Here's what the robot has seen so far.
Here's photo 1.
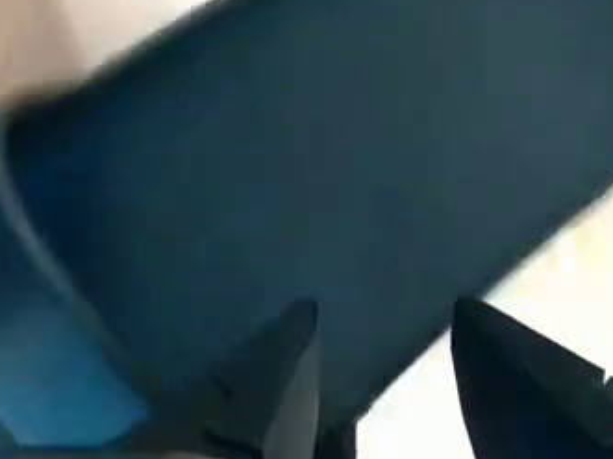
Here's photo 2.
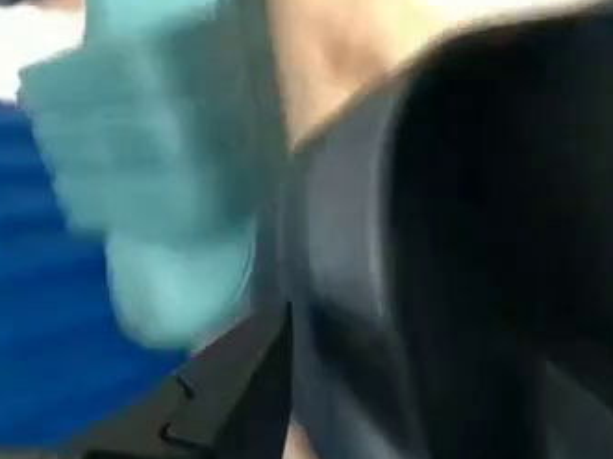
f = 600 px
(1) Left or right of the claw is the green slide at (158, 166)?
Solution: left
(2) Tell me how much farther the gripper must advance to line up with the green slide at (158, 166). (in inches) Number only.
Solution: 4.5
